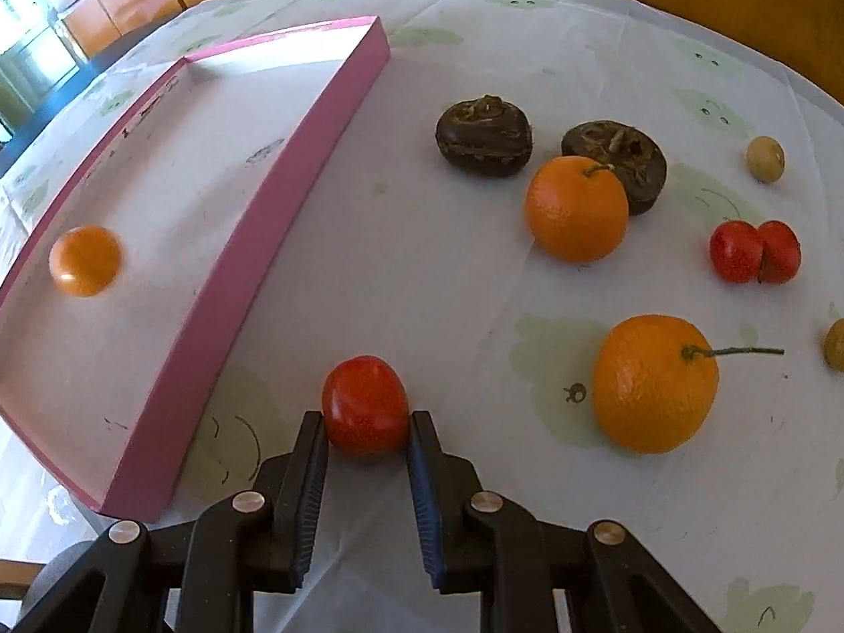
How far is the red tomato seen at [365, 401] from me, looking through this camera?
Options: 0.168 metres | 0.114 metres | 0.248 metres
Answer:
0.114 metres
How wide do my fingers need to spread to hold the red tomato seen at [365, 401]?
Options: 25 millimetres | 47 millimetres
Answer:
25 millimetres
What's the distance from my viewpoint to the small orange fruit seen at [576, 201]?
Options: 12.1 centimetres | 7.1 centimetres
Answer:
12.1 centimetres
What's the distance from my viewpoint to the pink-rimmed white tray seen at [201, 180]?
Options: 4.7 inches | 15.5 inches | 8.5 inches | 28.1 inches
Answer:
8.5 inches
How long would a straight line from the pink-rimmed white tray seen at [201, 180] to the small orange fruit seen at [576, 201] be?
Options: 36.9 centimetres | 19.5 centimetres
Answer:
19.5 centimetres
